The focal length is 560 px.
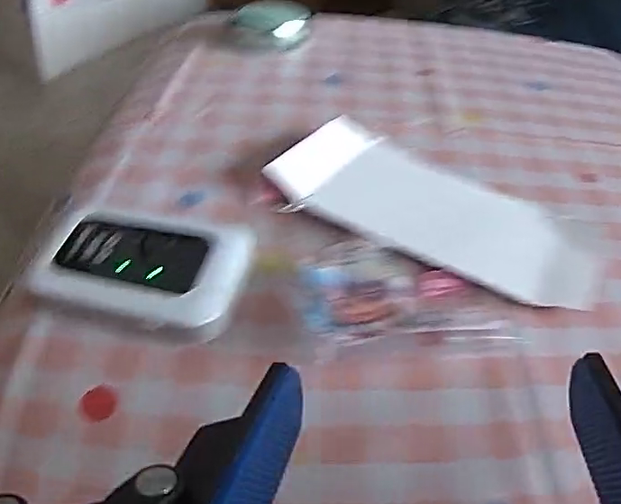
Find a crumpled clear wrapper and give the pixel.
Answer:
(382,302)

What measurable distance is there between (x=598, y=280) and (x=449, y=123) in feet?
0.494

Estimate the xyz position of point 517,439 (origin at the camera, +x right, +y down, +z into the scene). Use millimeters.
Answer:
(72, 68, 181)

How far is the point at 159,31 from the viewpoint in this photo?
1.531 m

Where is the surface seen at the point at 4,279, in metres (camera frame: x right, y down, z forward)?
(-0.521, 0.047, 0.832)

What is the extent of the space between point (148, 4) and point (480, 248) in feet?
4.925

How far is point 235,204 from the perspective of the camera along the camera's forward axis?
278 millimetres

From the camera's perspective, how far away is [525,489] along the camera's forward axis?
0.545 ft

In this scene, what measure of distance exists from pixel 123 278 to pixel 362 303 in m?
0.100

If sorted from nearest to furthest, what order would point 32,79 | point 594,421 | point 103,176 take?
point 594,421
point 103,176
point 32,79

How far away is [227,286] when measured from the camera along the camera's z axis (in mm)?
216

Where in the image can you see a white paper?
[436, 211]

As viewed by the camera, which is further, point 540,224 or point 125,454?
point 540,224

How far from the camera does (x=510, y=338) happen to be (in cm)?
21.4

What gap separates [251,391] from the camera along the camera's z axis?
0.199 m

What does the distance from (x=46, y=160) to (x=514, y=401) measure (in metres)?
1.116

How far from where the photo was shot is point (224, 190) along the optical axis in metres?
0.287

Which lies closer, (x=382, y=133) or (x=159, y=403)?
(x=159, y=403)

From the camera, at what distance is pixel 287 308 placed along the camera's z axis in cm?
22.8
